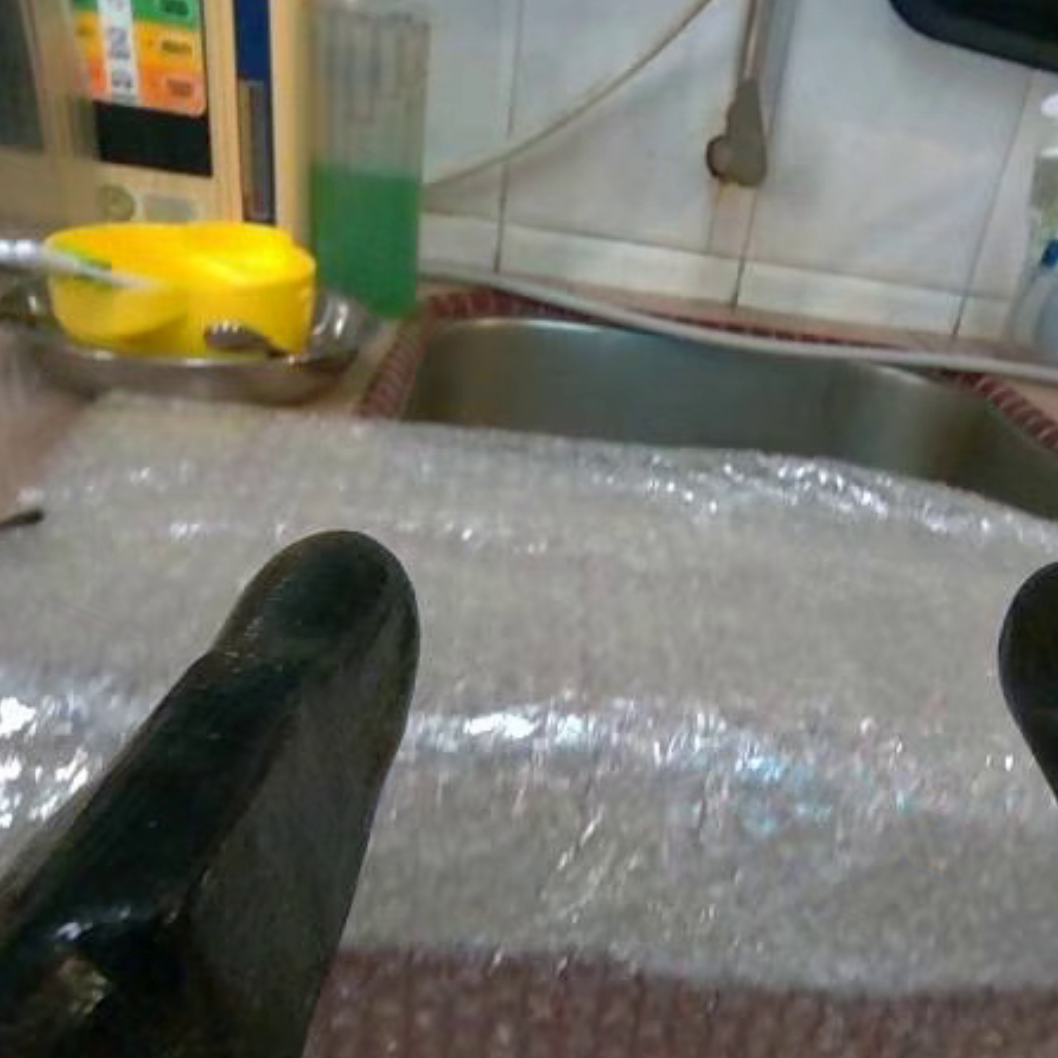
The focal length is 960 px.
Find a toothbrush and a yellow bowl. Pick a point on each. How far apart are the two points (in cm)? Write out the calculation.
Toothbrush: pixel (13, 252), depth ≈ 31.3 cm
Yellow bowl: pixel (212, 271), depth ≈ 40.3 cm
Offset across the image ≈ 3.2 cm
Depth offset = 40.3 − 31.3 = 9.0 cm
Total distance = √(offset across the image² + depth offset²) = √(3.2² + 9.0²) = 9.6 cm
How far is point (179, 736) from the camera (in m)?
0.067
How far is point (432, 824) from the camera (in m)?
0.236
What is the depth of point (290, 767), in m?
0.069
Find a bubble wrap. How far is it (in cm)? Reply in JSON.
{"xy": [715, 753], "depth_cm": 24.3}
